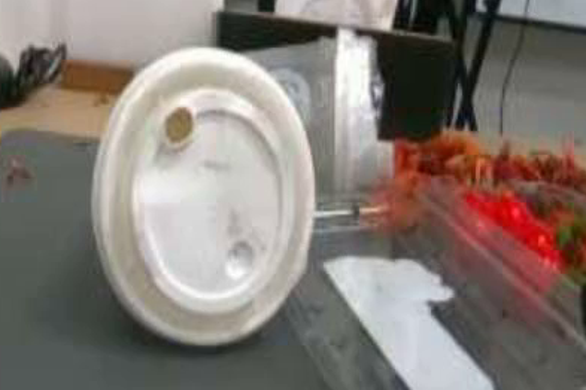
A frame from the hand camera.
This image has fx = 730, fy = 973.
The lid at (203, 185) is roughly 8.7 cm across.
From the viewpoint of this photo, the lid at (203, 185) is 28.0 cm away.
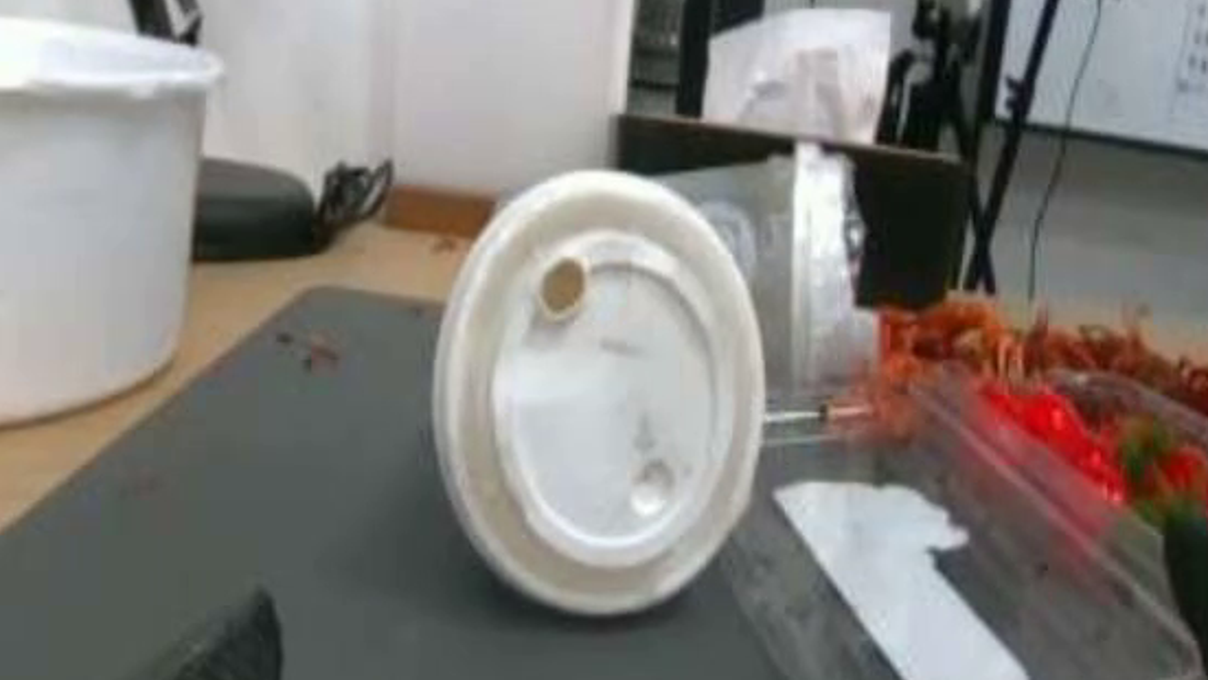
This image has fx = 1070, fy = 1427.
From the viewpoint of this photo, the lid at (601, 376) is 27.6 cm away.
